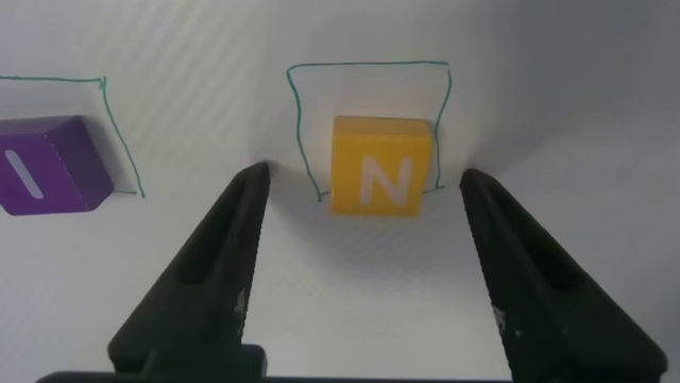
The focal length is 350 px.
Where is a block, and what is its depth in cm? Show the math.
Position in the image: (380, 145)
Endpoints: (331, 164), (429, 169)
Size in pixels = sqrt((429 - 331)^2 + (169 - 164)^2) = 98 px
Actual size ≈ 3.0 cm
Distance = focal length * actual size / size in pixels = 350 * 3.0 / 98 = 10.7 cm
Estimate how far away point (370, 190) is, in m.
0.112
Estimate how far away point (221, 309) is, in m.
0.075
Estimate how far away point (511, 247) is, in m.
0.088
